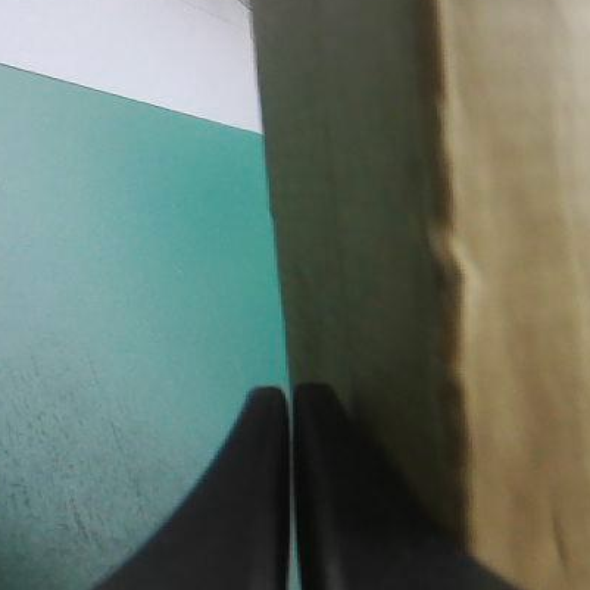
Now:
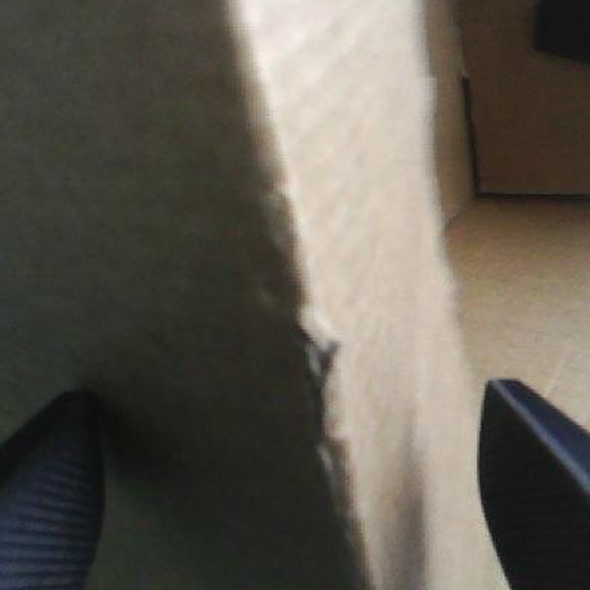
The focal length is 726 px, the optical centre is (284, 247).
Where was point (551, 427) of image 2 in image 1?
on the gripper
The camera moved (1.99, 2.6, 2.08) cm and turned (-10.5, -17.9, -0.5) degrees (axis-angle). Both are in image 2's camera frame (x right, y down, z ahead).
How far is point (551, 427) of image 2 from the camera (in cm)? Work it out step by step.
Match in image 1: it moves with the camera, so can't triangulate
Estimated depth ≈ 9.8 cm
